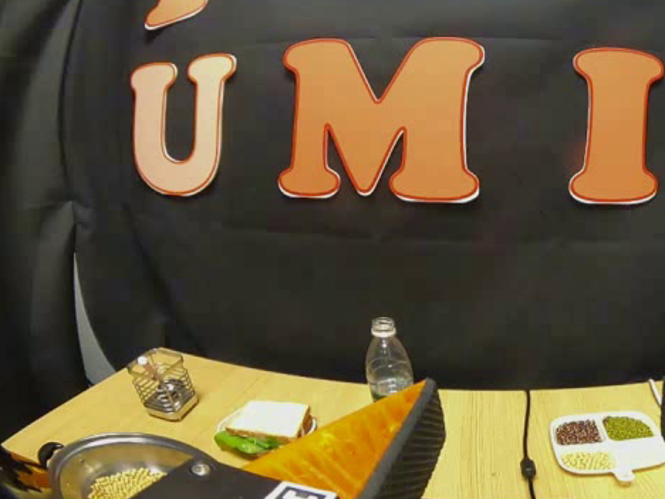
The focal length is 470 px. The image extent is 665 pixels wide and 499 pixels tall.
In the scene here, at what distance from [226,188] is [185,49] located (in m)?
0.341

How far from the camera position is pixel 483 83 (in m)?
0.657

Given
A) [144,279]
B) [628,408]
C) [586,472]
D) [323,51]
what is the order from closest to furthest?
[586,472] → [628,408] → [323,51] → [144,279]

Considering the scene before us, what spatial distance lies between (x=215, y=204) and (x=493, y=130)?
21.45 inches

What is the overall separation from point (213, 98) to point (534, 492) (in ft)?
2.911

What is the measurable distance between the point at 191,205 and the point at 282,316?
0.305 metres

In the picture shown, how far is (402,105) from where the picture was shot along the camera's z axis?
71.4 cm

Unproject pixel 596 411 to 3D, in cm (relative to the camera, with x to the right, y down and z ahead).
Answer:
(37.8, 29.7, 59.9)

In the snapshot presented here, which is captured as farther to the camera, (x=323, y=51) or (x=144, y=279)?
(x=144, y=279)

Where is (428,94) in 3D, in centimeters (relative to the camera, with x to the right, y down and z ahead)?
(13.9, -27.8, 69.4)

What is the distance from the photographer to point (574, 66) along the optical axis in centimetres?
59.6

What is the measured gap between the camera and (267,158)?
83.4cm

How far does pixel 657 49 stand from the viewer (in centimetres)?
53.7

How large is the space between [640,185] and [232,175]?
2.358ft

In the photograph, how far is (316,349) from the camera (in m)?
0.886

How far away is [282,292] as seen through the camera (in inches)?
34.70

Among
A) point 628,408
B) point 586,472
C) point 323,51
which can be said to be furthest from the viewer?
point 323,51

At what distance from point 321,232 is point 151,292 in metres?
0.476

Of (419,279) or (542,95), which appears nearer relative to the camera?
(542,95)

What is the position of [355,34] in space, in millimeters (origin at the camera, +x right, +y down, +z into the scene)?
(11, -405, 725)

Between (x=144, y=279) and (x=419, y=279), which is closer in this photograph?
(x=419, y=279)

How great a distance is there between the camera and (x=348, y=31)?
0.729 metres

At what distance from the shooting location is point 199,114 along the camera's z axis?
0.871 m
